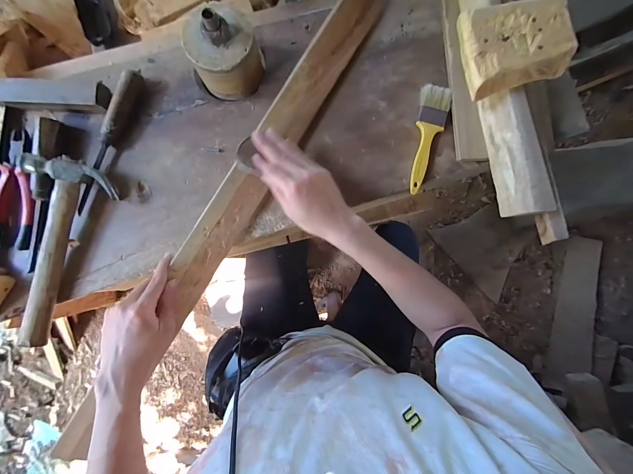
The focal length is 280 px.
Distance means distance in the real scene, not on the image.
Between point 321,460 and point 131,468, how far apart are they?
290 millimetres

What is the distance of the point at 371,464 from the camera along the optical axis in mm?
232

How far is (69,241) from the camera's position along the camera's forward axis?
439 mm

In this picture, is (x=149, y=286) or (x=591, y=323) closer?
(x=149, y=286)

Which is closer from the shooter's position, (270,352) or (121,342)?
(121,342)

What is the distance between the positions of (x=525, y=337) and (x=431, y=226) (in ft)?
1.85

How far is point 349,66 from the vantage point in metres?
0.46

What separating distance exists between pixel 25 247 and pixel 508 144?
29.34 inches

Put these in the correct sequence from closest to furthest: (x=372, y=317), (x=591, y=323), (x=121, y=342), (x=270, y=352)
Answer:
(x=121, y=342)
(x=270, y=352)
(x=372, y=317)
(x=591, y=323)

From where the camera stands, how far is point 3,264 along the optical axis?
0.43m

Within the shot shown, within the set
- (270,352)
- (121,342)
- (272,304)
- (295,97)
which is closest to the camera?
(121,342)

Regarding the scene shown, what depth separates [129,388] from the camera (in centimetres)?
35.6

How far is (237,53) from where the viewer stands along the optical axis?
0.39 meters

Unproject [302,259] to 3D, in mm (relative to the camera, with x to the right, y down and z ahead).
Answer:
(-35, 55, 681)

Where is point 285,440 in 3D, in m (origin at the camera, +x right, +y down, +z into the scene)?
(-0.031, 0.202, 0.277)

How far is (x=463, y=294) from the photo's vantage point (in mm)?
1155

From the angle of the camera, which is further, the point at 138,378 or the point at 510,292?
the point at 510,292

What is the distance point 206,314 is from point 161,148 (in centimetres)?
88.7

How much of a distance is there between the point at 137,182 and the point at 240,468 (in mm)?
419

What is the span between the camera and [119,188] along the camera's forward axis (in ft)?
1.47

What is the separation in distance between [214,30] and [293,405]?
489mm

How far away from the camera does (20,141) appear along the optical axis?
0.44 m

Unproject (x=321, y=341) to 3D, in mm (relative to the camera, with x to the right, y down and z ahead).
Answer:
(9, 195, 521)
